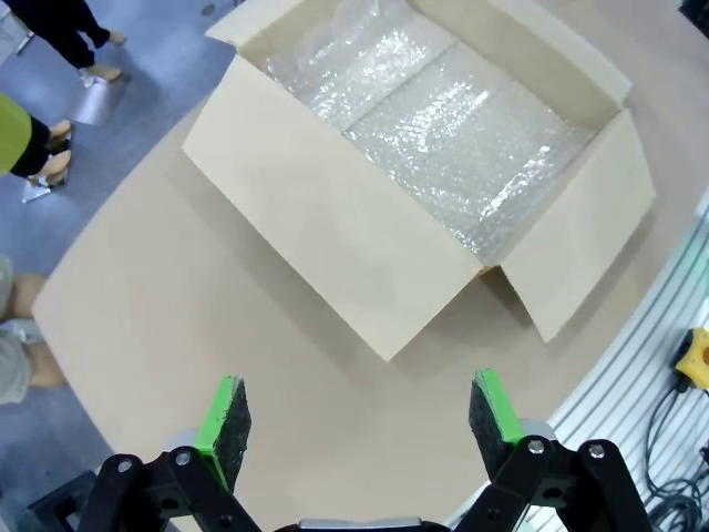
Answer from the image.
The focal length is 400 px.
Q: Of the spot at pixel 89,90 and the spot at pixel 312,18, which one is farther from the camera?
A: The spot at pixel 89,90.
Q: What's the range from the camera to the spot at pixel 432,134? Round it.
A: 45cm.
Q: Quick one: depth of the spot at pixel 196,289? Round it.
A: 46cm.
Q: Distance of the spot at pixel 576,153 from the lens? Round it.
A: 42cm.
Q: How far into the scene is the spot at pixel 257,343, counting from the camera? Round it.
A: 44cm.
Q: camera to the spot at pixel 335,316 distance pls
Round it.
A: 44cm.
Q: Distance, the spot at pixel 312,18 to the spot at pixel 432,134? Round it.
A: 21cm.
